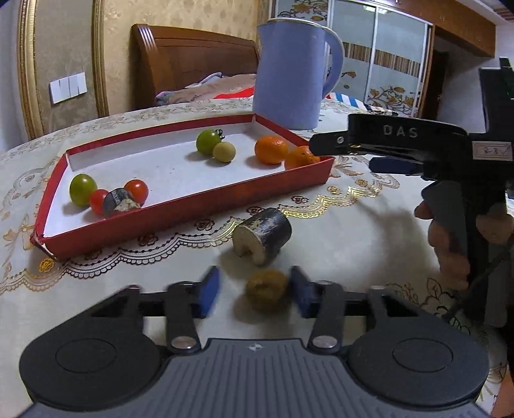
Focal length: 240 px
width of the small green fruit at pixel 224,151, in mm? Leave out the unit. 30
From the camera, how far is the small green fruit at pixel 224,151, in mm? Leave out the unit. 298
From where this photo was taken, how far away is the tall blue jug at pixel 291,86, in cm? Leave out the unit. 42.0
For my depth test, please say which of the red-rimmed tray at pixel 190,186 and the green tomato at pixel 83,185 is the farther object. red-rimmed tray
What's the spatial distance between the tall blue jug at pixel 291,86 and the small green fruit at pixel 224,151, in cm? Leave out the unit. 23.7
